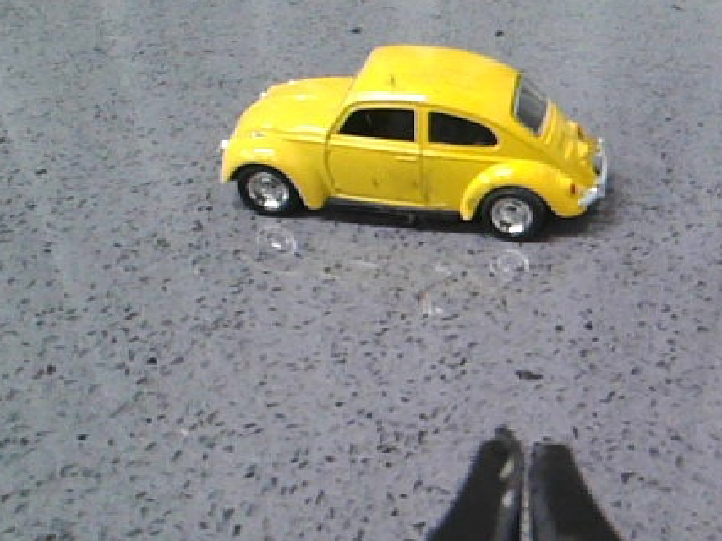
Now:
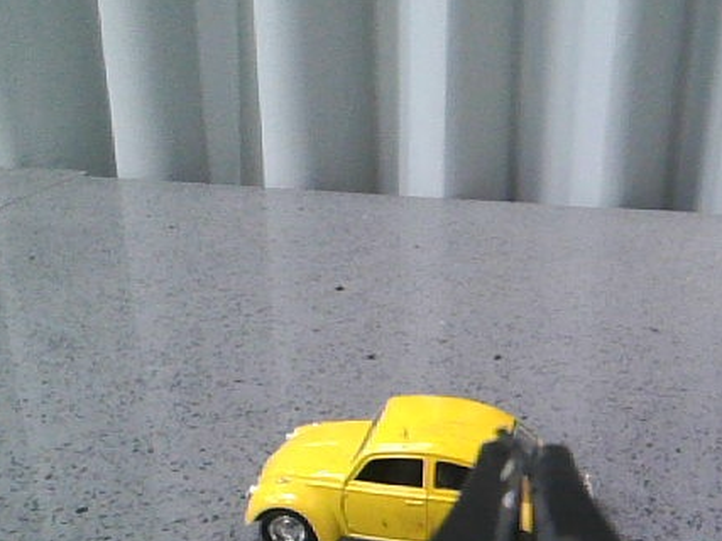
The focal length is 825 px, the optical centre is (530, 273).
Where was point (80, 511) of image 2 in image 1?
[39, 173]
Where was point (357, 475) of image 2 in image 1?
[340, 128]
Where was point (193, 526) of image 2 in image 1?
[165, 189]
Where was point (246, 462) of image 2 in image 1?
[220, 129]
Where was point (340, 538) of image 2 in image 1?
[327, 198]
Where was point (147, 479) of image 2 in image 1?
[112, 143]
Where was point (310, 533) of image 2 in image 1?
[293, 193]
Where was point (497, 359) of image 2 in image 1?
[499, 35]
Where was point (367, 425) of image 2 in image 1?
[350, 79]
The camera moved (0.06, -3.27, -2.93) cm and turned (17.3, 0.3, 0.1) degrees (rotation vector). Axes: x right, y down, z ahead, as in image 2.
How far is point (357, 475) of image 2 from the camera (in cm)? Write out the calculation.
Same point in image 1: (340, 128)
Lens distortion: small
Without the rotation = (340, 128) rotated by (-17.3, -0.3, -0.1) degrees = (337, 379)
Shift in y = 379 − 475 = -96 px
Pixels from centre = 379 − 273 = 106 px
Depth = (focal length × move down − pixels from centre × move ahead) / shift = (825 × (-3.27) − 106 × (-2.93)) / (-96) = (-2697.75 − (-310.58)) / (-96) = -2387.17 / (-96) = 24.9 cm
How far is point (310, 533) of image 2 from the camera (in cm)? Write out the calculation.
Same point in image 1: (293, 193)
Lens distortion: small
Without the rotation = (293, 193) rotated by (-17.3, -0.3, -0.1) degrees = (284, 445)
Shift in y = 445 − 533 = -88 px
Pixels from centre = 445 − 273 = 172 px
Depth = (focal length × move down − pixels from centre × move ahead) / shift = (825 × (-3.27) − 172 × (-2.93)) / (-88) = (-2697.75 − (-503.96)) / (-88) = -2193.79 / (-88) = 24.9 cm
